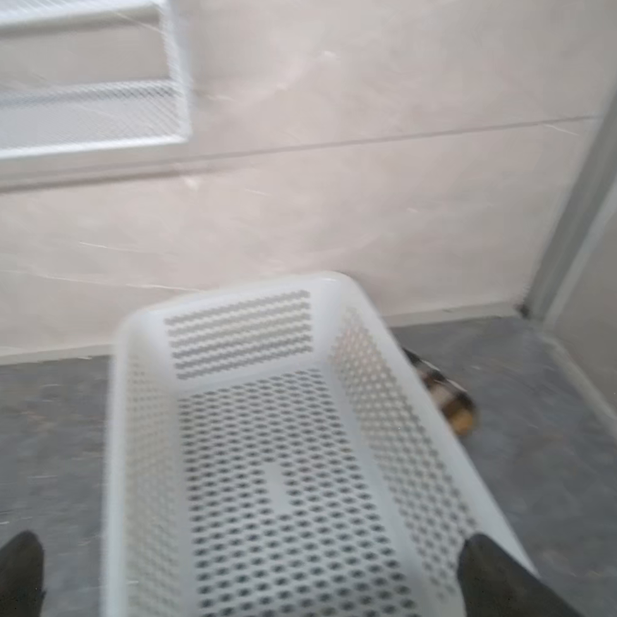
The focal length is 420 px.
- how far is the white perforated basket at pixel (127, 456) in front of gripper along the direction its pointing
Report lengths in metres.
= 0.194
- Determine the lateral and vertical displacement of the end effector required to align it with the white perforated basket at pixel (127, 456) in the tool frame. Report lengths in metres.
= 0.108 left / 0.165 down
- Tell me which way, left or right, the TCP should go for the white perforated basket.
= left
